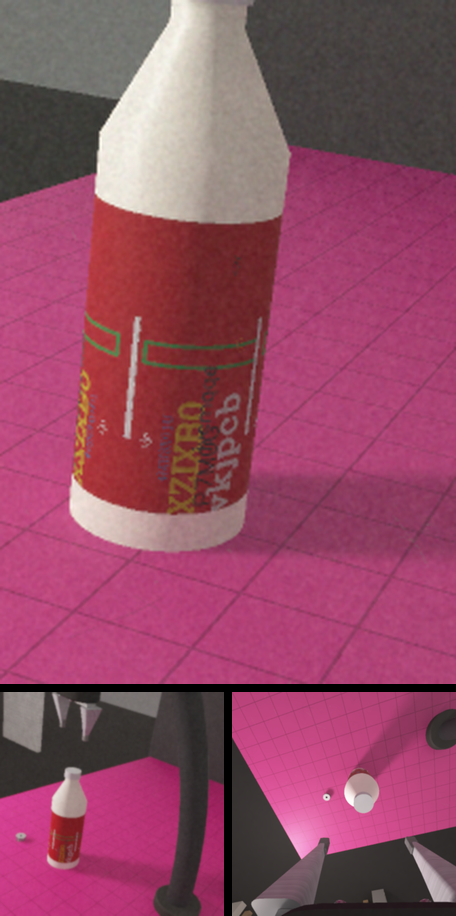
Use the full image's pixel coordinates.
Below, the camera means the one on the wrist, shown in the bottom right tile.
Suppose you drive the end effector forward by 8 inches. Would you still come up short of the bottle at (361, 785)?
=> no
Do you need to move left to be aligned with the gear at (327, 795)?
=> yes
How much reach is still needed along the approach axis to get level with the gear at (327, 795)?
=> Along the tool axis, the gear at (327, 795) sits beyond the tool tip by 26.8 centimeters.
